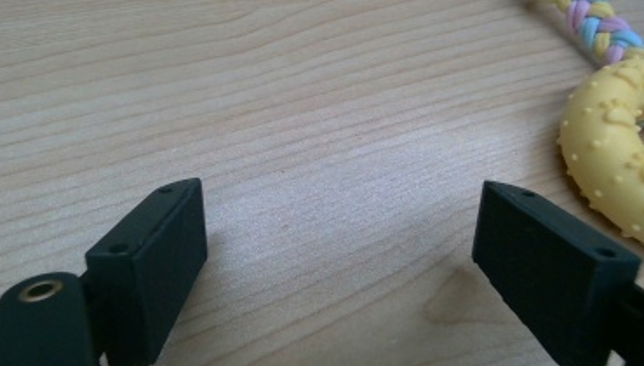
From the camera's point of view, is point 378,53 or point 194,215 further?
point 378,53

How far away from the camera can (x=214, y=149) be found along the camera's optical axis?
4.71 inches

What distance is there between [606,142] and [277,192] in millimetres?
96

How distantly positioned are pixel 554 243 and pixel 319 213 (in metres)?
0.061

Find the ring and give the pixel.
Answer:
[623,166]

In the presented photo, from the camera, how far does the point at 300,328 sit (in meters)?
0.097

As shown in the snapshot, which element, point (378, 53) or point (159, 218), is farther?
point (378, 53)

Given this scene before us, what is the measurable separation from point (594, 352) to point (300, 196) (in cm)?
7.6

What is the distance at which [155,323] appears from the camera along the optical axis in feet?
0.213

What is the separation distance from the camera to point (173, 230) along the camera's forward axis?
7.1cm

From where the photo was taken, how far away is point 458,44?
0.511 ft

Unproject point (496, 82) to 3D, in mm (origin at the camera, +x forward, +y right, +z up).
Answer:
(147, 67, 38)

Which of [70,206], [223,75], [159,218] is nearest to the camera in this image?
[159,218]

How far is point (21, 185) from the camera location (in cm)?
10.7

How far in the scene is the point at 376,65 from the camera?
0.475ft

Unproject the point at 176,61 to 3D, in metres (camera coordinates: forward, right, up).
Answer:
(0.136, -0.054, 0.044)

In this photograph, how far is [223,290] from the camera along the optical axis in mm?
99

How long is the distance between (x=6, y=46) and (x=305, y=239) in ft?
0.431
